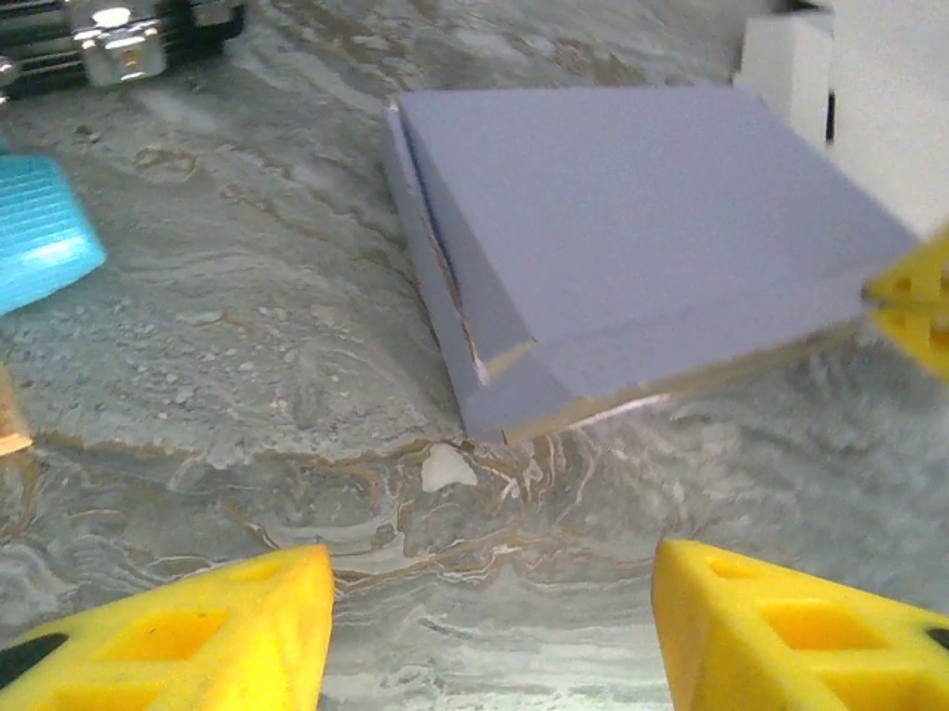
Distance from the jaw tips to the box at 620,245 along the approach axis? Round it.
=> 13 centimetres
Could you tell me how far to the left or right the box at 620,245 is from the fingers? Round it.
=> Right by 4 centimetres
Homework: given the wrist camera view, must the robot's hand move up or down to point directly at the box at 620,245?
=> Up
